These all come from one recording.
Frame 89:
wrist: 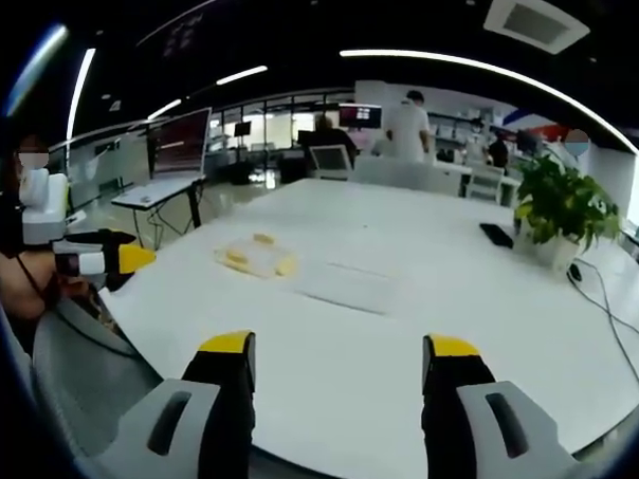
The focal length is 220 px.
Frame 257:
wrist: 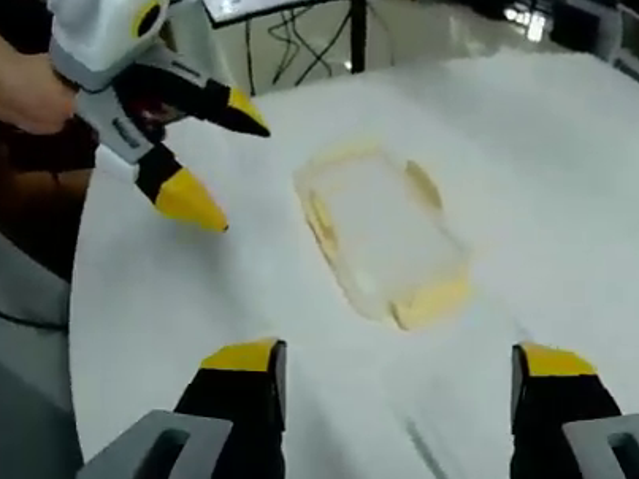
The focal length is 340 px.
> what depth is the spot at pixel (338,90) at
0.47 metres
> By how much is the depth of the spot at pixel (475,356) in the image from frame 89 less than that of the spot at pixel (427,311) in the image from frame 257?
0.17 metres
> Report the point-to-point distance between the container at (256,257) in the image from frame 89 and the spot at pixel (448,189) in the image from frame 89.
2.59 metres
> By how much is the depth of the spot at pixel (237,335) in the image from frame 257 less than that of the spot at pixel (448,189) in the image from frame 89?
2.11 metres
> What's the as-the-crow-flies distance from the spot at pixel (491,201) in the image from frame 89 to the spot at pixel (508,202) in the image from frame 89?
0.30 metres
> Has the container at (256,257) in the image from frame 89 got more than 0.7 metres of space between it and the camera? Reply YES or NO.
NO
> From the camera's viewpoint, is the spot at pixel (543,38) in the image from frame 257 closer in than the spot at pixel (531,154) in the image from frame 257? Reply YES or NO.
NO
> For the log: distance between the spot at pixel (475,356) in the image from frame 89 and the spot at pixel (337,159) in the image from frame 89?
2.35 metres
